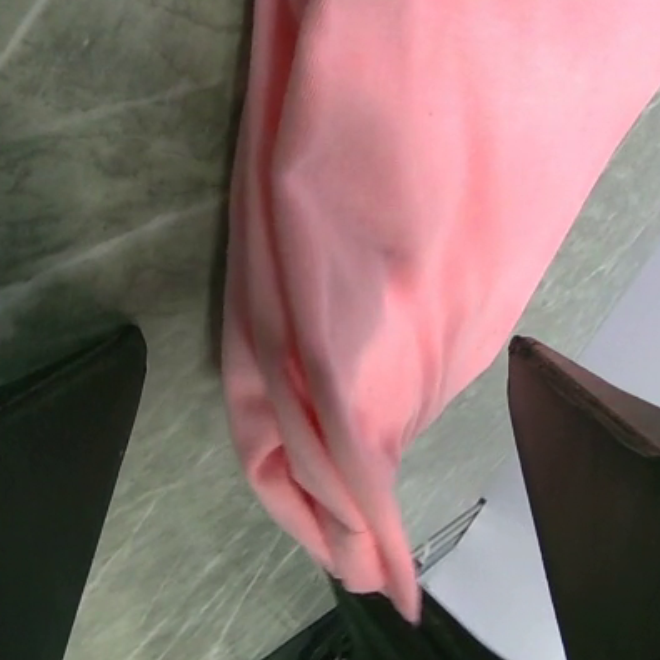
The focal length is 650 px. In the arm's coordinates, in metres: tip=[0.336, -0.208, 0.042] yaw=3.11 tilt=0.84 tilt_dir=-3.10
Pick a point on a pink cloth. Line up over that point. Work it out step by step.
Pink cloth: pixel (472, 24)
Where the gripper would land: (320, 346)
Error right in the picture: about 0.061 m
Error up in the picture: about 0.051 m
Picture right, in the arm's axes = (cos(yaw), sin(yaw)) = (cos(3.11), sin(3.11)) = (-1.000, 0.032)
Picture up, in the arm's axes = (-sin(yaw), cos(yaw)) = (-0.032, -1.000)
Move = error right * picture right + error up * picture up = 0.061 * (-1.000, 0.032) + 0.051 * (-0.032, -1.000) = (-0.063, -0.049) m
New position = tip + move = (0.336, -0.208) + (-0.063, -0.049) = (0.273, -0.257) m
Length of the move = sqrt((-0.063)^2 + (-0.049)^2) = 0.080 m
Lined up before moving (within 0.02 m)? 0.080 >= 0.02, so no
